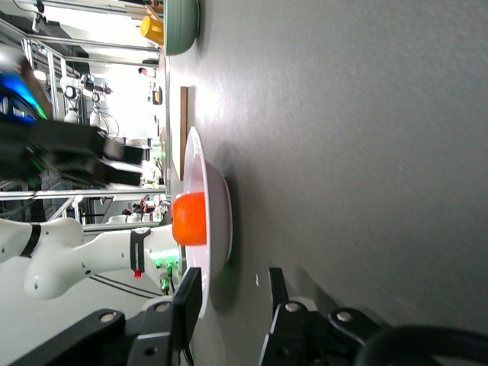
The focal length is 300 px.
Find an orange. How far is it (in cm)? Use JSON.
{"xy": [188, 205], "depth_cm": 33.2}
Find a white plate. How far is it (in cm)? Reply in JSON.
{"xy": [217, 232], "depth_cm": 28.1}
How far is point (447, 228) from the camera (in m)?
0.085
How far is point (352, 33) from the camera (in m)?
0.122
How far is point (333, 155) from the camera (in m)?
0.138
